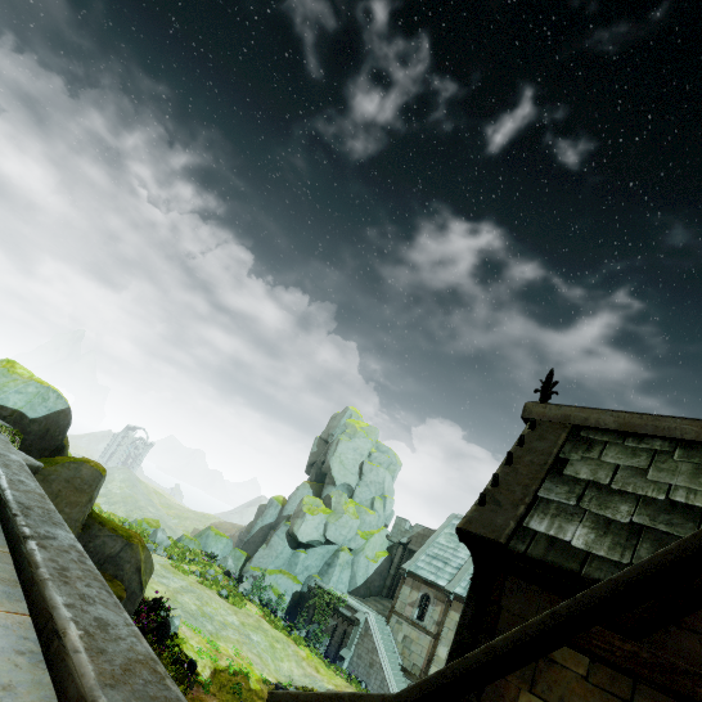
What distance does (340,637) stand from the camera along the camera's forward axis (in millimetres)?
28105

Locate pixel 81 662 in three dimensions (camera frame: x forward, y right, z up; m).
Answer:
(2.30, -1.61, -1.88)

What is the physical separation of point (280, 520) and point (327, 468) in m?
6.89

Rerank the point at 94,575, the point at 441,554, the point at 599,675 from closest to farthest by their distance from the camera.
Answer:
the point at 94,575
the point at 599,675
the point at 441,554

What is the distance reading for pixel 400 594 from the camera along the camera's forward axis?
98.3 feet

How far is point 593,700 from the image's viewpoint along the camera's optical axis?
162 inches

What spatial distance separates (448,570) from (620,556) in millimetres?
28413

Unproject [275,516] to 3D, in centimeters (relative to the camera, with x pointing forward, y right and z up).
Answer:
(4115, -780, -1729)

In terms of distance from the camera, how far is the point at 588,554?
543 cm

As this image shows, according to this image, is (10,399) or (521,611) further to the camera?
(10,399)

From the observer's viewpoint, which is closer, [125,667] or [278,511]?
[125,667]

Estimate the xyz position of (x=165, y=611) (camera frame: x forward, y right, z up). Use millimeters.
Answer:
(16757, -7978, -11261)

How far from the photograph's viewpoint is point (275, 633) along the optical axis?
24.5 metres

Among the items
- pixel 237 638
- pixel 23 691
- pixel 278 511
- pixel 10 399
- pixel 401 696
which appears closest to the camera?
pixel 23 691

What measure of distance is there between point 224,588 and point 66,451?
17.2 meters

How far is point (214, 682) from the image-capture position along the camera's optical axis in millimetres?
15730

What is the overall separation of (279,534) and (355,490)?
8.61 m

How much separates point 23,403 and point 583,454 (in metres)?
15.4

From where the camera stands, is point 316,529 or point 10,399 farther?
point 316,529

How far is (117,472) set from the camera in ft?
231

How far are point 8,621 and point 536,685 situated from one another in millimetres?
5162

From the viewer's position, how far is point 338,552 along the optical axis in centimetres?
3467

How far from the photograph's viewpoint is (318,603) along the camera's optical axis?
3028 centimetres
